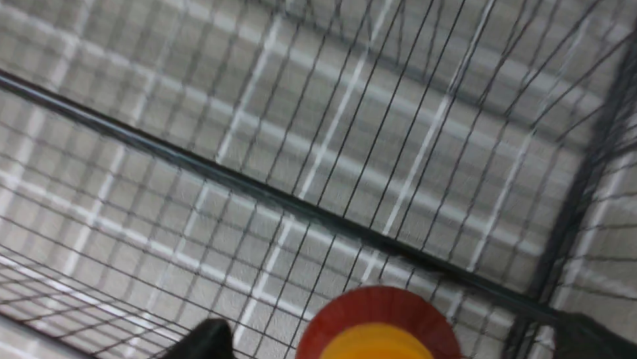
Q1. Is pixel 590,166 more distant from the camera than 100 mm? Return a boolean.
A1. true

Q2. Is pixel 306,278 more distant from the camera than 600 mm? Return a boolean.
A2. false

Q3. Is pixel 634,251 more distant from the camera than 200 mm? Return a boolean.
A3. true

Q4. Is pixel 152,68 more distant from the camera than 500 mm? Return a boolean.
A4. false

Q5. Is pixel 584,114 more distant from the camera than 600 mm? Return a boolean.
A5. false

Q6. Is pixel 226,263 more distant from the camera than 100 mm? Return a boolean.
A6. true

